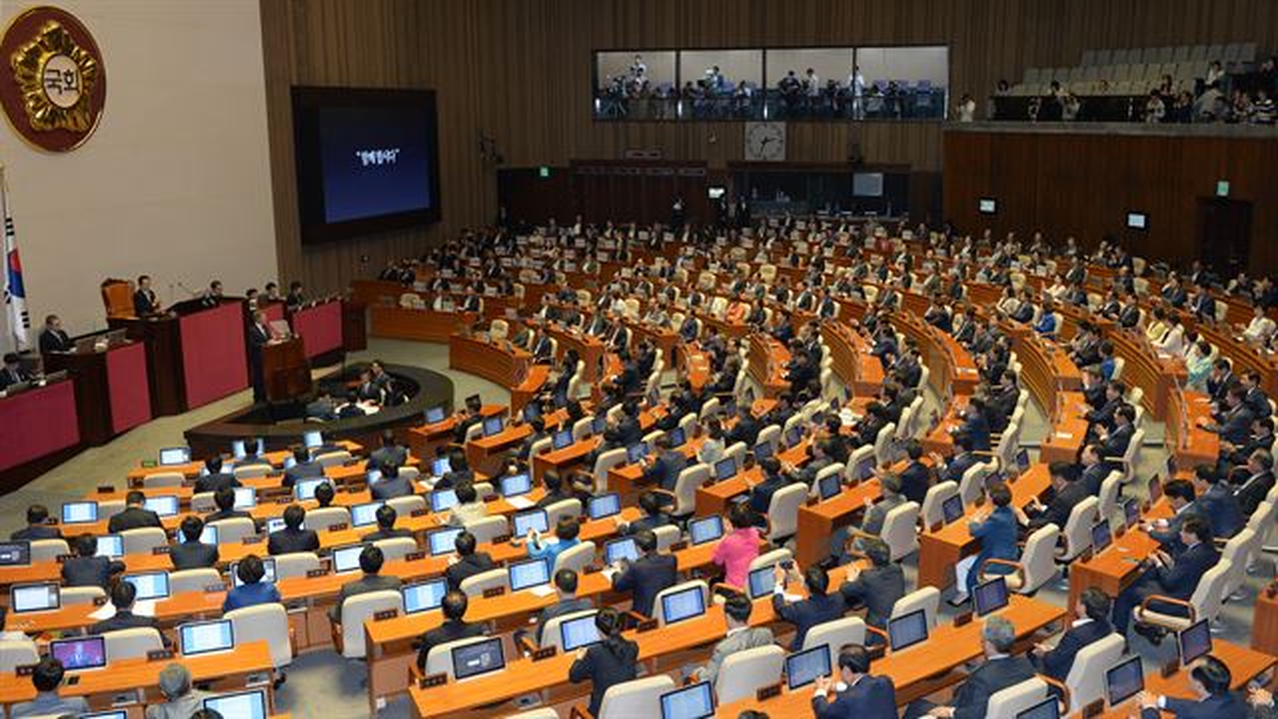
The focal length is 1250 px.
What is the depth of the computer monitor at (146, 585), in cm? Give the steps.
Edges: (123, 579), (169, 575)
Actual size ≈ 39.0 cm
Size in pixels = √((169 − 123)² + (579 − 575)²) = 46 px
Depth = focal length × actual size ÷ size in pixels = 1250 × 39.0 ÷ 46 = 1059.8 cm
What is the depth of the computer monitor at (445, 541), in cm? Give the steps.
Edges: (427, 533), (462, 533)
Actual size ≈ 32.9 cm
Size in pixels = 462 − 427 = 35 px
Depth = focal length × actual size ÷ size in pixels = 1250 × 32.9 ÷ 35 = 1175.0 cm
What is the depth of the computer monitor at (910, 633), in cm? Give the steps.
Edges: (887, 636), (927, 623)
Actual size ≈ 31.3 cm
Size in pixels = √((927 − 887)² + (636 − 623)²) = 42 px
Depth = focal length × actual size ÷ size in pixels = 1250 × 31.3 ÷ 42 = 931.5 cm
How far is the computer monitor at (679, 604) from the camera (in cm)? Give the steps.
Edges: (659, 609), (705, 598)
Actual size ≈ 37.6 cm
Size in pixels = √((705 − 659)² + (609 − 598)²) = 47 px
Depth = focal length × actual size ÷ size in pixels = 1250 × 37.6 ÷ 47 = 1000.0 cm
